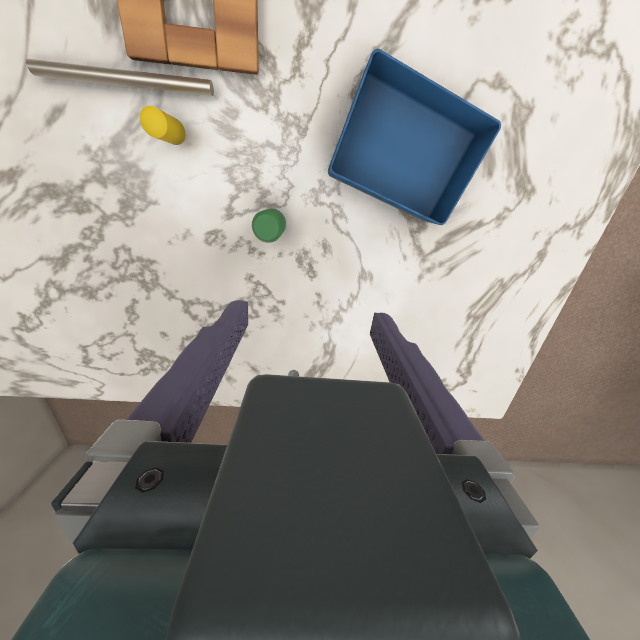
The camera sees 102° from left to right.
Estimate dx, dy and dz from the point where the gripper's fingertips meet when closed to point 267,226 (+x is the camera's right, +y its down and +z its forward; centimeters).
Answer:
(-6.8, -13.0, 19.1)

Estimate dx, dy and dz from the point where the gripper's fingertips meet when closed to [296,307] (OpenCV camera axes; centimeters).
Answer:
(-3.8, -2.2, 31.2)

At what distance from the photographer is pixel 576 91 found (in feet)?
1.14

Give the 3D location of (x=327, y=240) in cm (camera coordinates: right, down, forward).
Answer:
(1.3, -13.3, 42.8)

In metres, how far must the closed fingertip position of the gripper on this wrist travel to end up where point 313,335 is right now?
0.34

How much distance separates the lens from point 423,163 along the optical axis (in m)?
0.38

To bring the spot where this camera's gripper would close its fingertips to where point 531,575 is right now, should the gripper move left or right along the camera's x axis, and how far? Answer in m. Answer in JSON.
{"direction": "right", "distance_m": 0.041}

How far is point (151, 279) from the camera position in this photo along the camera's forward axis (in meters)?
0.45

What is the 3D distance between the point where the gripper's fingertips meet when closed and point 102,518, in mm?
133

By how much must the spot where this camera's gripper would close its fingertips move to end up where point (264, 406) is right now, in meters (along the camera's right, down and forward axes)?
(-0.003, 0.015, -0.127)

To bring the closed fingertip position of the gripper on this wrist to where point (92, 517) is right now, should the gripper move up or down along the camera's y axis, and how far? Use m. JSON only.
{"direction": "down", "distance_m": 0.035}

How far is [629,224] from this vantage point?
1179 millimetres

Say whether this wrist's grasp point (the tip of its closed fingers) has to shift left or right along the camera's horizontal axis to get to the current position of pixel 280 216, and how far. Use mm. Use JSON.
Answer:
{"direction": "left", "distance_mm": 52}

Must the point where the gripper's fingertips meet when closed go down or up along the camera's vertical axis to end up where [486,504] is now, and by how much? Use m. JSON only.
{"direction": "down", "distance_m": 0.039}

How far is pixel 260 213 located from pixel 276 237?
0.04 metres

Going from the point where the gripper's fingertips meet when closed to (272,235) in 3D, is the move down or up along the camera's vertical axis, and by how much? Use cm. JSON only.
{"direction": "up", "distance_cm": 12.0}

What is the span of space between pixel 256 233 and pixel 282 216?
5.6 centimetres

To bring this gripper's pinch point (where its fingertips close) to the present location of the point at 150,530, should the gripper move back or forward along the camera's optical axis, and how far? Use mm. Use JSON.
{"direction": "back", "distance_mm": 125}

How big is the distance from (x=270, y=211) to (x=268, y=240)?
1.54 inches

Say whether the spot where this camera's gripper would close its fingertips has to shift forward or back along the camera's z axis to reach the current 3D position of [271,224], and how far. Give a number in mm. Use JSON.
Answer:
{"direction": "forward", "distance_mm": 190}
